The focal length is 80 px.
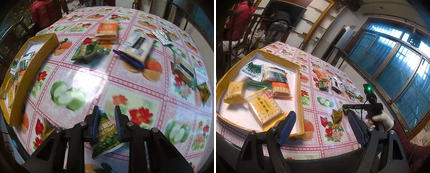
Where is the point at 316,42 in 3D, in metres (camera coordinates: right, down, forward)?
(-0.151, -1.383, 2.099)

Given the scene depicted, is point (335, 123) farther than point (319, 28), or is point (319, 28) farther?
point (319, 28)

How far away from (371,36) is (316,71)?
86.17 inches

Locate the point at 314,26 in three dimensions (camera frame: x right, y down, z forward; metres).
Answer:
(-0.201, -1.769, 1.782)

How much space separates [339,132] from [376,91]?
124.4 centimetres

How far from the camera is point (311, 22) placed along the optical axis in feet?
5.680

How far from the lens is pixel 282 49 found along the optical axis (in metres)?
0.504

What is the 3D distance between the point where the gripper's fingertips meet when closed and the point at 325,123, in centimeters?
13.4

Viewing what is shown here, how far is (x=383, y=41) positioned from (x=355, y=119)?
215.8 centimetres

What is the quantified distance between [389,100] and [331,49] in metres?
1.887

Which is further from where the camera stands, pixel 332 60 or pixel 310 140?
pixel 332 60

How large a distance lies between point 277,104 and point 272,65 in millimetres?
211

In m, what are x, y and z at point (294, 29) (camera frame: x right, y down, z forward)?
(-0.772, -1.743, 1.773)

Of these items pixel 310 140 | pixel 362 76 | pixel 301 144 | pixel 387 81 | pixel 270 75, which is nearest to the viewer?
pixel 301 144

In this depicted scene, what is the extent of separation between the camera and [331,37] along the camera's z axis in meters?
2.072

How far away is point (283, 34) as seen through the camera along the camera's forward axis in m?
1.789

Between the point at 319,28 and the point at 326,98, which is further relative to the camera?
the point at 319,28

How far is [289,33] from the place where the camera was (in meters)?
1.817

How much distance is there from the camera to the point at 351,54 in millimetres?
2124

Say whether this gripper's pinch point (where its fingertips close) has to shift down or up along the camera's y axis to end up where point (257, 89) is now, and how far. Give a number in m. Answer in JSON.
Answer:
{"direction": "up", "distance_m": 0.037}

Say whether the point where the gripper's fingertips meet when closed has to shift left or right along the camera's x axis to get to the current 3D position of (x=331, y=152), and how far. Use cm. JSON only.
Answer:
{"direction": "right", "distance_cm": 2.4}

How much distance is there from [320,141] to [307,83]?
0.248 m

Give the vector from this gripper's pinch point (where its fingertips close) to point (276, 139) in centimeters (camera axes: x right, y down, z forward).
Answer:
(-4.3, 1.2, -7.1)

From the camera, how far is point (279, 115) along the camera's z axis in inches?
6.40

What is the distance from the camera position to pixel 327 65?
76.9cm

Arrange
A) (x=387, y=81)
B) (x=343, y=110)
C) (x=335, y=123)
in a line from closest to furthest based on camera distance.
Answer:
(x=335, y=123)
(x=343, y=110)
(x=387, y=81)

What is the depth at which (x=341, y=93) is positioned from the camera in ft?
1.594
